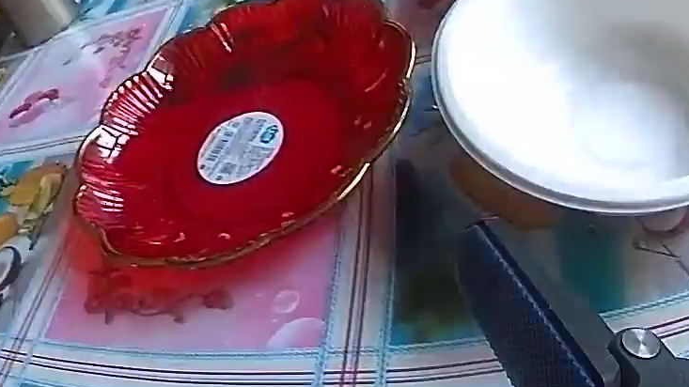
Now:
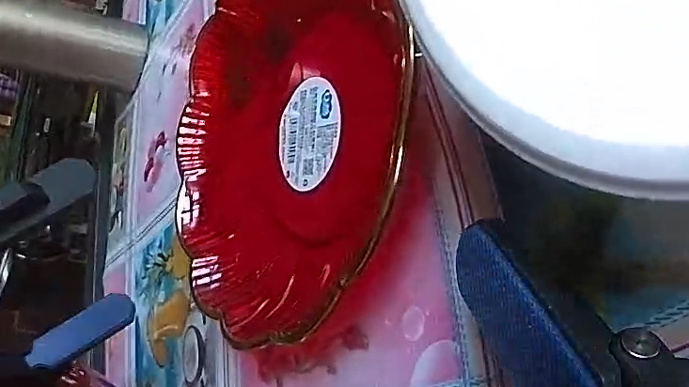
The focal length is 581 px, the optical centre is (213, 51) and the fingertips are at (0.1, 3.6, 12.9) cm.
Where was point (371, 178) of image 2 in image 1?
[299, 193]
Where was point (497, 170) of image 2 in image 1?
[402, 220]
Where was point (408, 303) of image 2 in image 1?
[286, 287]
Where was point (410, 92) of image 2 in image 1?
[380, 151]
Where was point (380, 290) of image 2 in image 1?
[259, 272]
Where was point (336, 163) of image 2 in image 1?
[259, 175]
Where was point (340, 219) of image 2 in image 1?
[247, 213]
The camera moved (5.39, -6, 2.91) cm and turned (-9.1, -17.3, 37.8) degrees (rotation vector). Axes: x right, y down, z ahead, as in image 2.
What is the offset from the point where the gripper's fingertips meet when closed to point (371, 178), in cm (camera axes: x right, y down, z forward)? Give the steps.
Same point in image 1: (299, 193)
Lens distortion: small
With the camera's turn undone = (299, 193) rotated by (9.1, 17.3, -37.8) degrees = (525, -35)
Shift in y = -35 − 178 = -213 px
Pixels from centre = -35 − 51 = -86 px
Depth = (focal length × move down − pixels from centre × move ahead) ÷ shift = (581 × (-6) − (-86) × 2.91) ÷ (-213) = (-3486 − (-250.26)) ÷ (-213) = -3235.74 ÷ (-213) = 15.2 cm
Right of the camera ≈ 4.3 cm
Down from the camera ≈ 3.5 cm
From the fingertips = (right, down, depth) − fingertips = (4.3, 3.5, 15.2) − (0.1, 3.6, 12.9) = (4.2, -0.1, 2.3) cm
Between the fingers? no
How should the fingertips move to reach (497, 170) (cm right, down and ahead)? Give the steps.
Same point in image 1: (402, 220)
Lens distortion: large, but it mostly cancels out here
With the camera's turn undone = (402, 220) rotated by (9.1, 17.3, -37.8) degrees = (656, -86)
Shift in y = -86 − 170 = -256 px
Pixels from centre = -86 − 51 = -137 px
Depth = (focal length × move down − pixels from centre × move ahead) ÷ shift = (581 × (-6) − (-137) × 2.91) ÷ (-256) = (-3486 − (-398.67)) ÷ (-256) = -3087.33 ÷ (-256) = 12.1 cm
Right of the camera ≈ 6.6 cm
Down from the camera ≈ 2.7 cm
From the fingertips = (right, down, depth) − fingertips = (6.6, 2.7, 12.1) − (0.1, 3.6, 12.9) = (6.5, -0.9, -0.8) cm
Between the fingers? no
